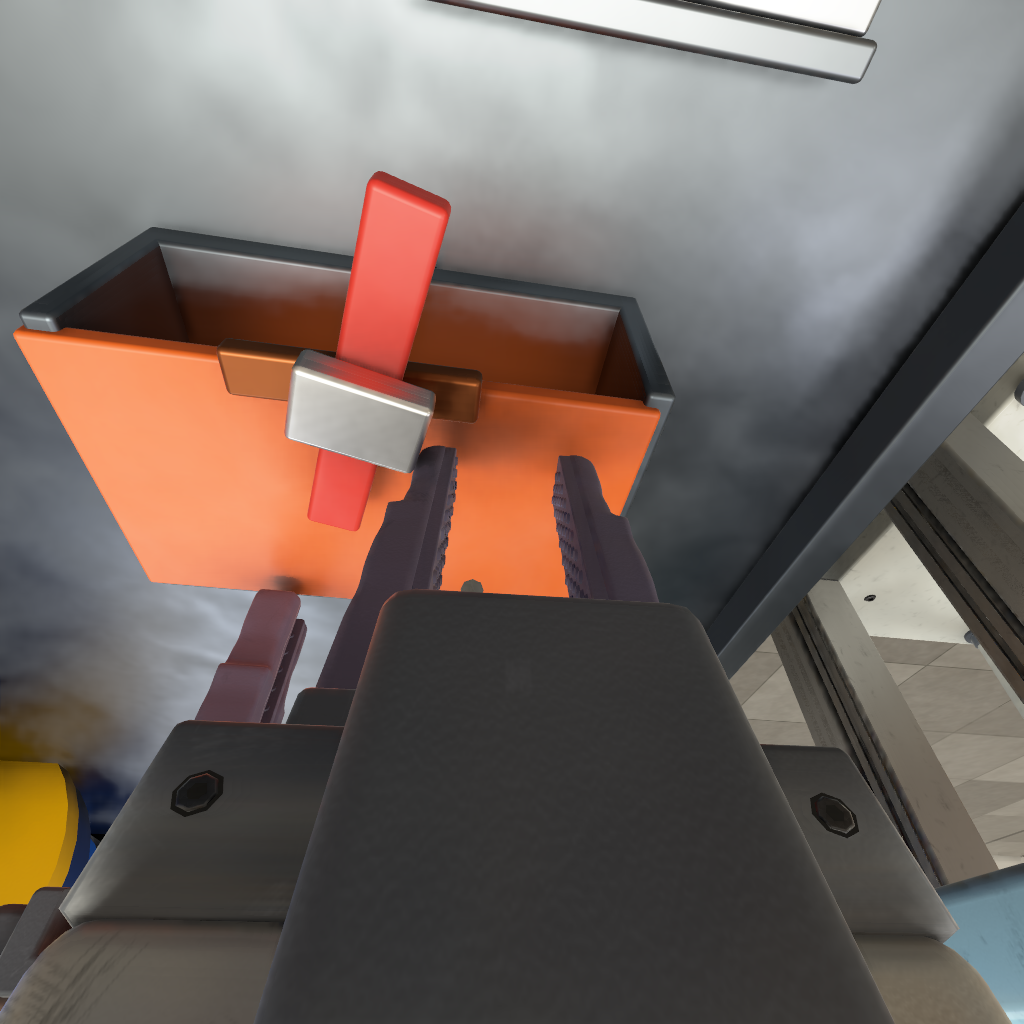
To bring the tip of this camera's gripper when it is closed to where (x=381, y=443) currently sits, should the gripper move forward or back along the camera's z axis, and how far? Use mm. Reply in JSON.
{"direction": "back", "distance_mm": 26}

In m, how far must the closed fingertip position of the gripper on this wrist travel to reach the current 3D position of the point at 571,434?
0.028

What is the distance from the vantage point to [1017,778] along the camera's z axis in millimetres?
3121

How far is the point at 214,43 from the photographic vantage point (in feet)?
0.556

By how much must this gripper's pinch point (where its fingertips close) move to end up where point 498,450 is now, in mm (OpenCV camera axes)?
(-3, -9, 13)

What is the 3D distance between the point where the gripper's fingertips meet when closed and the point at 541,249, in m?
0.106

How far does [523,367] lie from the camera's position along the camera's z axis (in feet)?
0.769

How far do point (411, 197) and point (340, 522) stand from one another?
4.15 inches

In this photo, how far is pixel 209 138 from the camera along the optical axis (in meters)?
0.187

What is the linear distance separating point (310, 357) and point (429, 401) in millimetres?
31

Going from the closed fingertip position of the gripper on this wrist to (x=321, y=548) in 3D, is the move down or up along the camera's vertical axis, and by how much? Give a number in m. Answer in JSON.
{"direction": "down", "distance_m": 0.027}

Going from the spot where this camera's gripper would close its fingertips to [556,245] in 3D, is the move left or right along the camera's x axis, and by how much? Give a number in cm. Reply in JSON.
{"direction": "right", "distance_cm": 2.0}

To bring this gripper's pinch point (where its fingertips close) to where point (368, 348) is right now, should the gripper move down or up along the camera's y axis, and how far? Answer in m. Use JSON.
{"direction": "up", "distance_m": 0.030}

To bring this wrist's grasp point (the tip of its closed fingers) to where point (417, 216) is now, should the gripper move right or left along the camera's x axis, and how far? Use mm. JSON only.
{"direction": "left", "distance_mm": 18}

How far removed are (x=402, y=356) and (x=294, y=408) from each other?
3.1 centimetres

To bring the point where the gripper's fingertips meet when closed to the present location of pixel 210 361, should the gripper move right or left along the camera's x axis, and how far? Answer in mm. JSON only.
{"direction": "left", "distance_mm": 89}

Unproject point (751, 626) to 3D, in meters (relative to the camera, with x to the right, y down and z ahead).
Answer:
(0.162, 0.077, 0.353)

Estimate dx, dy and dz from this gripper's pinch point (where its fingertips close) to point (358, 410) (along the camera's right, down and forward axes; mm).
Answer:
(-38, -14, -33)

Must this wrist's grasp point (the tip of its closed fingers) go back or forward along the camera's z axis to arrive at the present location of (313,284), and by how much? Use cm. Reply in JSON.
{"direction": "forward", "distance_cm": 4.1}

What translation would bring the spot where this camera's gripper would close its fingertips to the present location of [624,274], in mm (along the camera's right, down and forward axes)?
(49, -88, 52)
